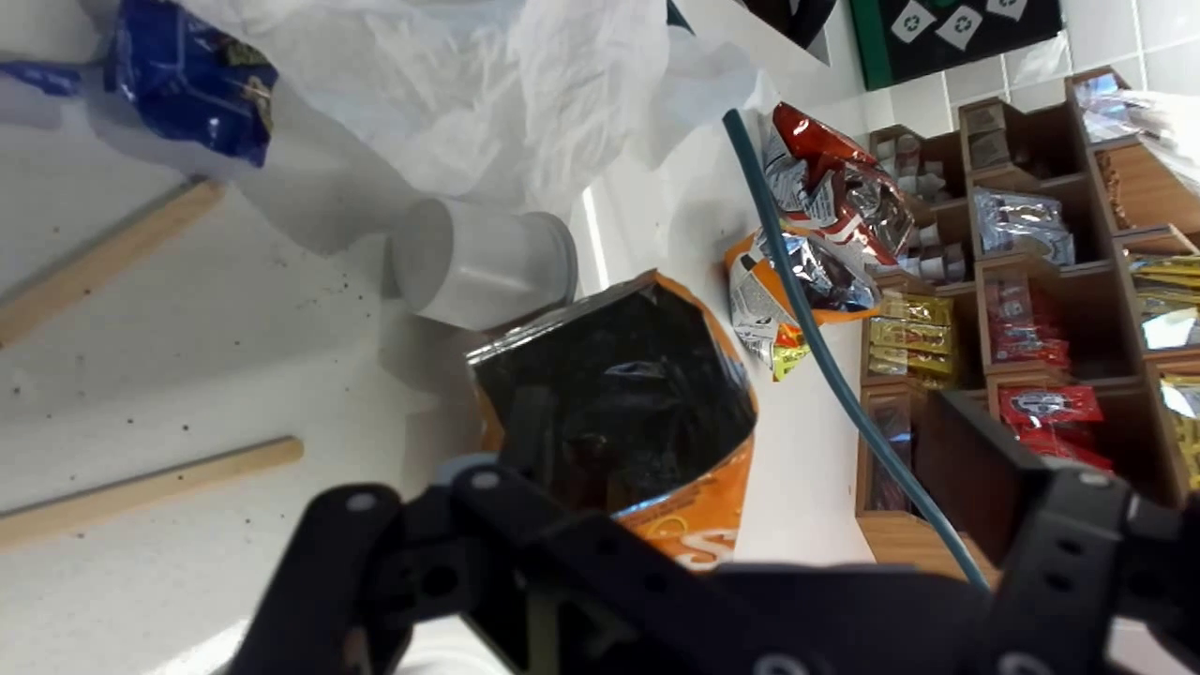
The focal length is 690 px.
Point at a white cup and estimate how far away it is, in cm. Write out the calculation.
Position in the image: (481, 261)
Edge pixels: (392, 255), (577, 281)
Size in the image = sqrt((577 - 392)^2 + (281 - 255)^2) = 187 px
Physical size: about 5.9 cm
Depth = focal length * physical size / size in the image = 690 * 5.9 / 187 = 21.8 cm
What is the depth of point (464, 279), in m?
0.203
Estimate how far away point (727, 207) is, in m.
0.489
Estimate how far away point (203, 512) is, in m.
0.163
